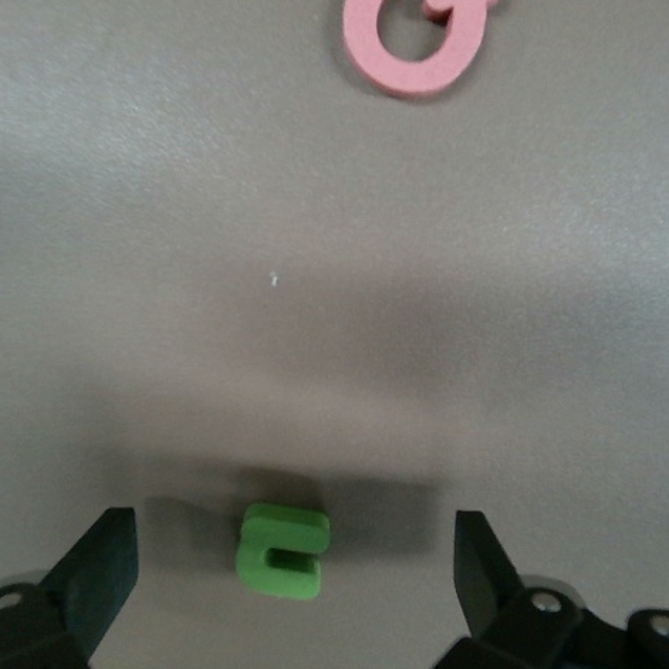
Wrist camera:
Would the gripper be moving toward the pink letter at (418, 37) if it shifted to the right? Answer yes or no.
Yes.
Hey, how would you shift the green letter at (284, 548) so it ends up where the pink letter at (418, 37) is? Use the camera's left/right, up/down and forward/back.
Right: 1.3 in / up: 5.2 in / back: 0.6 in.
